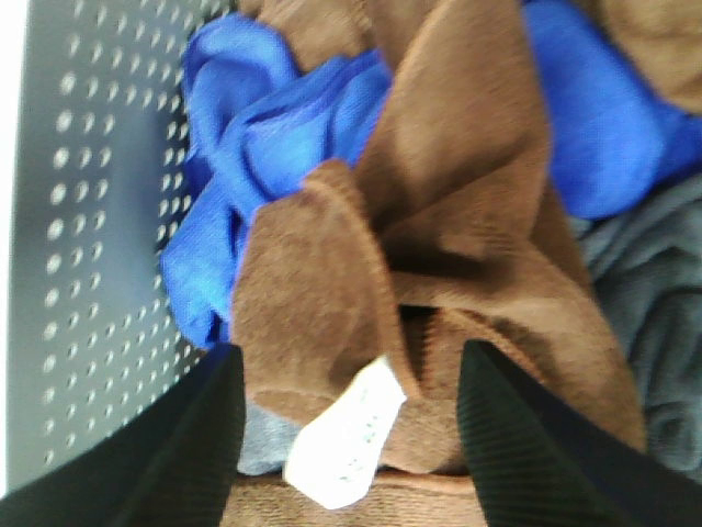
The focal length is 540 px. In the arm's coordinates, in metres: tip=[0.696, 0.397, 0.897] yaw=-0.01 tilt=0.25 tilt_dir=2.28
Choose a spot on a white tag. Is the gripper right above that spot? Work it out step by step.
White tag: pixel (350, 434)
Going straight down, the gripper lands at: (353, 369)
Gap right in the image ≈ 0.000 m
Gap up in the image ≈ -0.014 m
Image right, in the arm's axes = (cos(yaw), sin(yaw)) = (cos(-0.01), sin(-0.01)) = (1.000, -0.010)
Image up, in the arm's axes = (-sin(yaw), cos(yaw)) = (0.010, 1.000)
Move = gap right × image right + gap up × image up = 0.000 × (1.000, -0.010) + (-0.014) × (0.010, 1.000) = (0.000, -0.014) m
Goal = tip + move = (0.696, 0.397) + (0.000, -0.014) = (0.696, 0.383) m
Distance to move = √(0.000² + (-0.014)²) = 0.014 m
Lined up (within 0.02 m)? 0.014 < 0.02, so yes
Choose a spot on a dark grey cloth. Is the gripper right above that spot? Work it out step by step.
Dark grey cloth: pixel (648, 307)
Going straight down, the gripper lands at: (353, 369)
Gap right in the image ≈ 0.095 m
Gap up in the image ≈ -0.003 m
Image right, in the arm's axes = (cos(yaw), sin(yaw)) = (cos(-0.01), sin(-0.01)) = (1.000, -0.010)
Image up, in the arm's axes = (-sin(yaw), cos(yaw)) = (0.010, 1.000)
Move = gap right × image right + gap up × image up = 0.095 × (1.000, -0.010) + (-0.003) × (0.010, 1.000) = (0.095, -0.004) m
Goal = tip + move = (0.696, 0.397) + (0.095, -0.004) = (0.791, 0.393) m
Distance to move = √(0.095² + (-0.004)²) = 0.095 m
Lined up (within 0.02 m)? 0.095 ≥ 0.02, so no
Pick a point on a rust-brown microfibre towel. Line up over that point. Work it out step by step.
Rust-brown microfibre towel: pixel (461, 220)
Going straight down, the gripper lands at: (353, 369)
Gap right in the image ≈ 0.025 m
Gap up in the image ≈ 0.032 m
Image right, in the arm's axes = (cos(yaw), sin(yaw)) = (cos(-0.01), sin(-0.01)) = (1.000, -0.010)
Image up, in the arm's axes = (-sin(yaw), cos(yaw)) = (0.010, 1.000)
Move = gap right × image right + gap up × image up = 0.025 × (1.000, -0.010) + 0.032 × (0.010, 1.000) = (0.025, 0.032) m
Goal = tip + move = (0.696, 0.397) + (0.025, 0.032) = (0.721, 0.429) m
Distance to move = √(0.025² + 0.032²) = 0.041 m
Already lined up (within 0.02 m)? 0.041 ≥ 0.02, so no
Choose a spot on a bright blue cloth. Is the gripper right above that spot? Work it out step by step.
Bright blue cloth: pixel (274, 122)
Going straight down, the gripper lands at: (353, 369)
Gap right in the image ≈ -0.036 m
Gap up in the image ≈ 0.059 m
Image right, in the arm's axes = (cos(yaw), sin(yaw)) = (cos(-0.01), sin(-0.01)) = (1.000, -0.010)
Image up, in the arm's axes = (-sin(yaw), cos(yaw)) = (0.010, 1.000)
Move = gap right × image right + gap up × image up = -0.036 × (1.000, -0.010) + 0.059 × (0.010, 1.000) = (-0.035, 0.059) m
Goal = tip + move = (0.696, 0.397) + (-0.035, 0.059) = (0.661, 0.456) m
Distance to move = √((-0.035)² + 0.059²) = 0.069 m
Lined up (within 0.02 m)? 0.069 ≥ 0.02, so no
